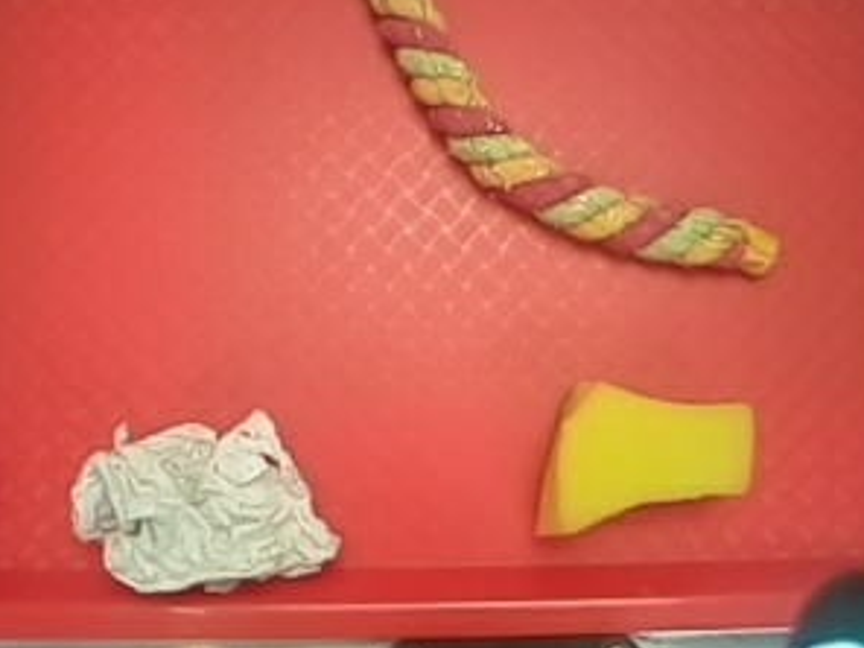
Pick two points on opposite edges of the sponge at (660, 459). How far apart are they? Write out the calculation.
True size ≈ 5.5 cm
Endpoints: (550, 459), (754, 459)
Size in pixels = 754 - 550 = 204 px
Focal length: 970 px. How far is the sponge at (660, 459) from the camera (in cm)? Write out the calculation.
Distance from the camera = focal length · true size / size in pixels = 970 · 5.5 / 204 = 26.2 cm
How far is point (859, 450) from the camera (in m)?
0.28
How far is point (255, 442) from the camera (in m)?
0.26
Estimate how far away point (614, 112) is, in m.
0.29
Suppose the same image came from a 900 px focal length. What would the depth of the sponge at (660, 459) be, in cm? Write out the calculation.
Distance from the camera = focal length · true size / size in pixels = 900 · 5.5 / 204 = 24.3 cm
